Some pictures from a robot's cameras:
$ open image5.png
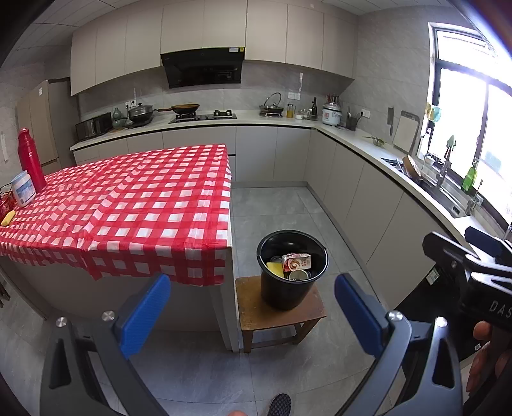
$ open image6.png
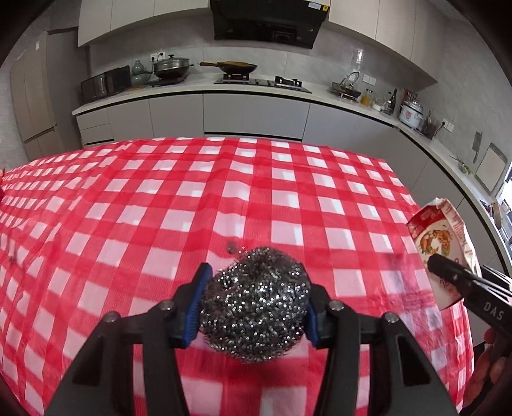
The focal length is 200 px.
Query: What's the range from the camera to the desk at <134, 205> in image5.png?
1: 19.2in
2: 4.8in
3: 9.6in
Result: 1
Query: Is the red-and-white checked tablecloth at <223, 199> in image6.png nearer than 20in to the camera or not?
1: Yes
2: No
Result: 1
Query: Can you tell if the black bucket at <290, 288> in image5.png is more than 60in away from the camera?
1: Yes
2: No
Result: 2
